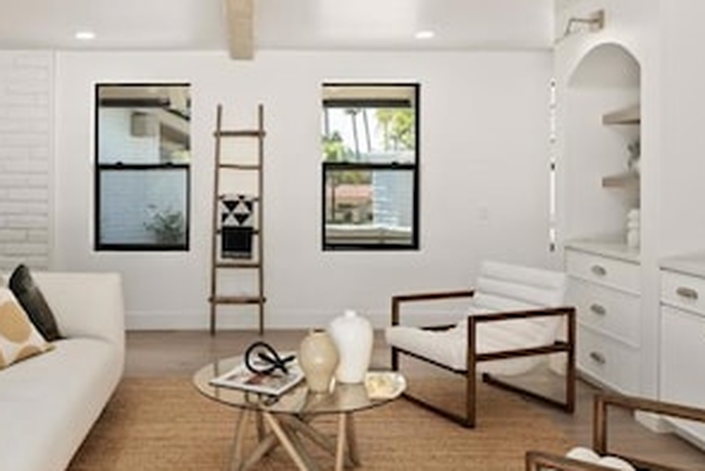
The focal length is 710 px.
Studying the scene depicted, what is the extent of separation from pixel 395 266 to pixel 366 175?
0.81m

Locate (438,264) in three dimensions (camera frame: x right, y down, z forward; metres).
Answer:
(0.69, 0.23, 6.30)

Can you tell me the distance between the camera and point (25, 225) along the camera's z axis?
566cm

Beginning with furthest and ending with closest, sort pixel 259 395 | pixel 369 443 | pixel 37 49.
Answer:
pixel 37 49, pixel 369 443, pixel 259 395

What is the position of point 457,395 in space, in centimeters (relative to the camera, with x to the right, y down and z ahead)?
(58, 92, 440)

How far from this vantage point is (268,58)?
19.5 feet

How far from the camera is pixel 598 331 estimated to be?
4490 millimetres

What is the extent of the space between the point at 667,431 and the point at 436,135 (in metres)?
3.06

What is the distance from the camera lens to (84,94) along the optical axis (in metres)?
5.71

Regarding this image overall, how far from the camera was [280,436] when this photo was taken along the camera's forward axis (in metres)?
2.92

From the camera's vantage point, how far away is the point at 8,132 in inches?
220

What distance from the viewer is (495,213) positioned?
20.8ft

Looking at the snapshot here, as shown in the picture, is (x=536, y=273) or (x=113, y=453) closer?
(x=113, y=453)

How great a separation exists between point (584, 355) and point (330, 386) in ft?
7.22

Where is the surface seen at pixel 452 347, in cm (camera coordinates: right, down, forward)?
(50, 59, 401)

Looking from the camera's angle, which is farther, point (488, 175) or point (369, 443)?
point (488, 175)

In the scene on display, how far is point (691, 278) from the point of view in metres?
3.71

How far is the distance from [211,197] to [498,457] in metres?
3.35

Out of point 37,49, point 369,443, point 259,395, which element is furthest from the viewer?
point 37,49

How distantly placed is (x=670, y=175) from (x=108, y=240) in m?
4.20

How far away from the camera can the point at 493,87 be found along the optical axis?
6262mm

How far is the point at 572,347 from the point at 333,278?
242cm

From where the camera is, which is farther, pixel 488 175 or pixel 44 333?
pixel 488 175
